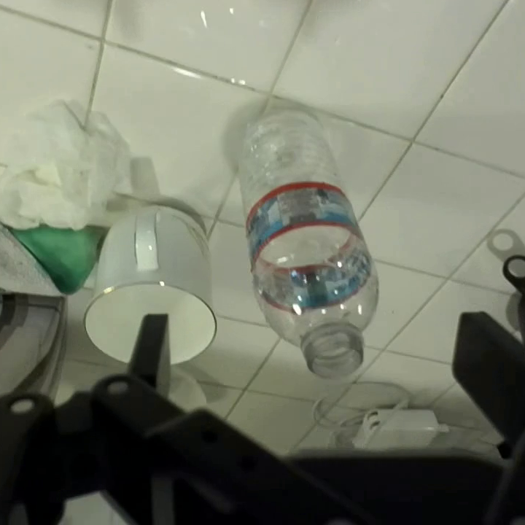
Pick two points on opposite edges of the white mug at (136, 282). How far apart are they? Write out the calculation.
Physical size: about 7.6 cm
Edge pixels: (95, 281), (210, 286)
Size in the image = sqrt((210 - 95)^2 + (286 - 281)^2) = 115 px
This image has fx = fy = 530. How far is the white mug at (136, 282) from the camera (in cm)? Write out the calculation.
Depth = focal length * physical size / size in the image = 530 * 7.6 / 115 = 35.0 cm
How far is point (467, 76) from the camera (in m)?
0.35
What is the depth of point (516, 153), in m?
0.39
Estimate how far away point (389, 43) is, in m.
0.34
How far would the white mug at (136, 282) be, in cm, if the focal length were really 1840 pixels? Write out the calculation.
Depth = focal length * physical size / size in the image = 1840 * 7.6 / 115 = 121.6 cm
